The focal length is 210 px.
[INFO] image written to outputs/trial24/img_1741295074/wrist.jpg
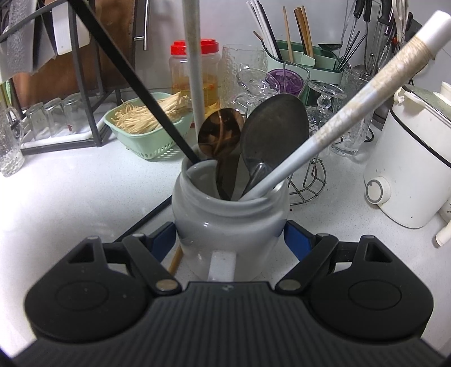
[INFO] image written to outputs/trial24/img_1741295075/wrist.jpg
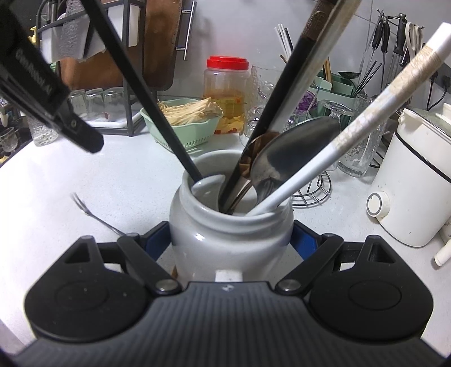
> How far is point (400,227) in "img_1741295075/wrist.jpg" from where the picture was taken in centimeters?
22.1 centimetres
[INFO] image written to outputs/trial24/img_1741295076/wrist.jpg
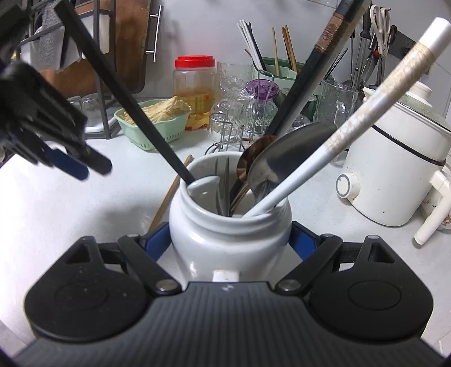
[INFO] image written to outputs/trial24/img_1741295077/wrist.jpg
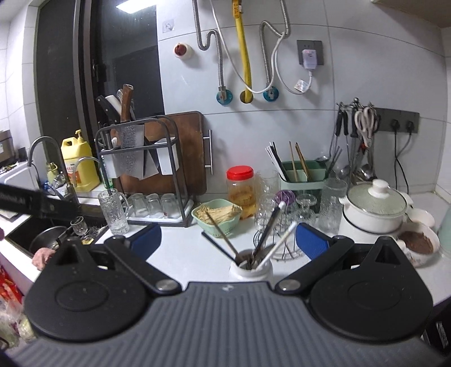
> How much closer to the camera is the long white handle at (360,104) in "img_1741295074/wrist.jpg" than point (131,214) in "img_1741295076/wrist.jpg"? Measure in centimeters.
19.8 centimetres
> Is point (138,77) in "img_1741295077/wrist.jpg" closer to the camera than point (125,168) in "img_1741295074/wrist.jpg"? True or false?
false
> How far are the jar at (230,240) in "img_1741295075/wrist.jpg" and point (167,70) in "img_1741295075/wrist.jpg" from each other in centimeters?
43.6 centimetres
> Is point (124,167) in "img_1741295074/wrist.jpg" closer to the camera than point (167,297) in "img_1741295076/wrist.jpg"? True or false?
false
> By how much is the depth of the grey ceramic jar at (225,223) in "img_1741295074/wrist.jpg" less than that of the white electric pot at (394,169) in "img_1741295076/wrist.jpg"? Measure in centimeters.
10.6 centimetres
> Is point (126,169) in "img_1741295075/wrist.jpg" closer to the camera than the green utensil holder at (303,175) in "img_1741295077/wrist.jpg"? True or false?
true
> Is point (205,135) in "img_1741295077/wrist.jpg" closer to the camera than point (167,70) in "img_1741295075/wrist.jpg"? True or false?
false
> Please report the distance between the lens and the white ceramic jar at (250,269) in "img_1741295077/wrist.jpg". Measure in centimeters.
34.0 centimetres
